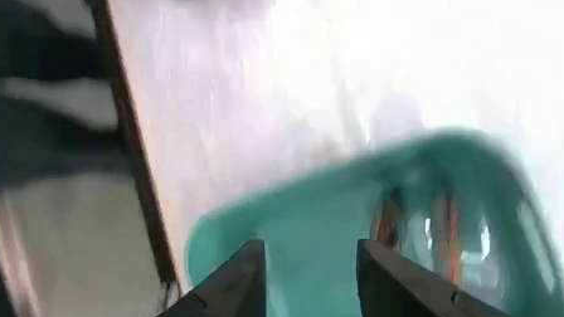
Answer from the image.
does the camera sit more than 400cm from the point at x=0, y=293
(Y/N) N.
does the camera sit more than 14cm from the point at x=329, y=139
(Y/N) Y.
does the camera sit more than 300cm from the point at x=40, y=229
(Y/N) N.
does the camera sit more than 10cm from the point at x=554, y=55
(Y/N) Y.
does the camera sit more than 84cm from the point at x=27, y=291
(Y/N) Y.
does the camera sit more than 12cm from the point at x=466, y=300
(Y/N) N.
